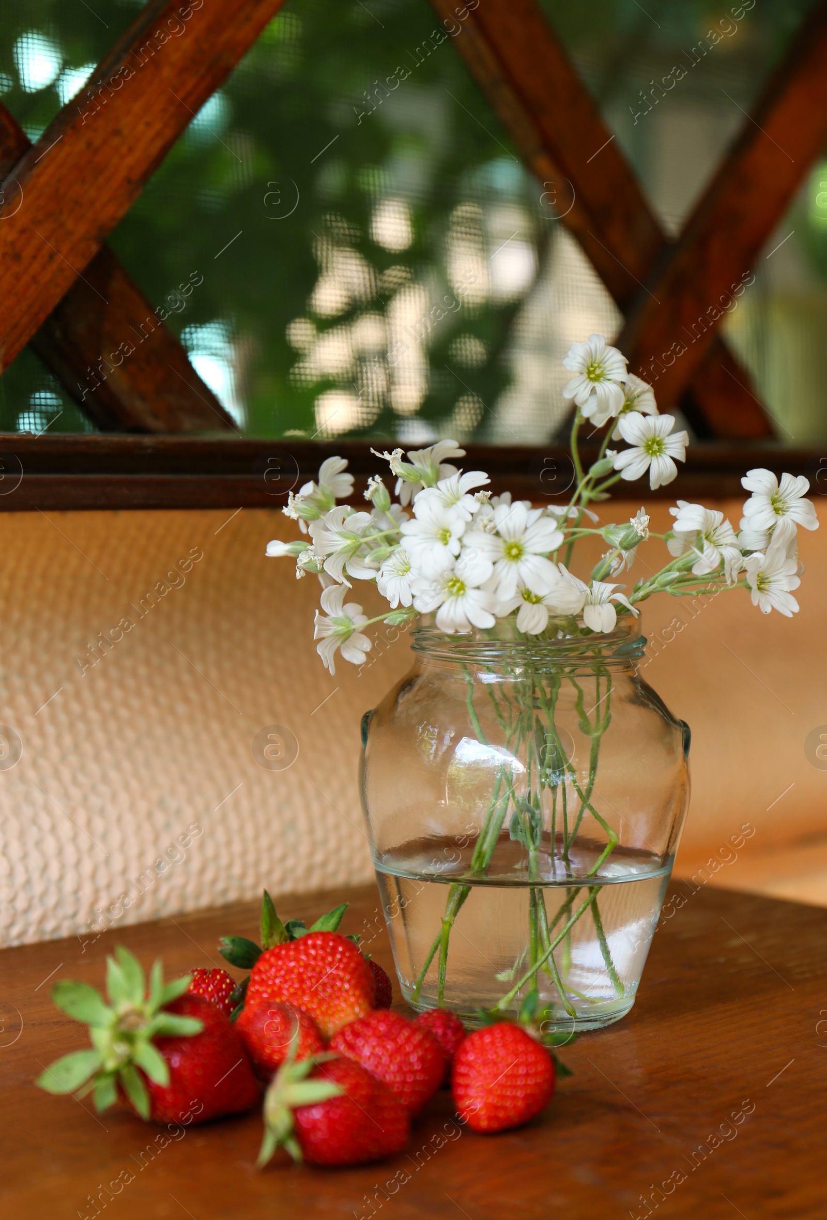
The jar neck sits 50.7 centimeters from the camera.
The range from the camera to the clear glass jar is 51.0 centimeters.
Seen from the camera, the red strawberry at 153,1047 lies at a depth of 43.2 centimeters.
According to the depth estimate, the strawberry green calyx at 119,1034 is 43.2 centimeters from the camera.
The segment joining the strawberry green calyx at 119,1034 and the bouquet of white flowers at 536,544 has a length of 16.4 centimeters.
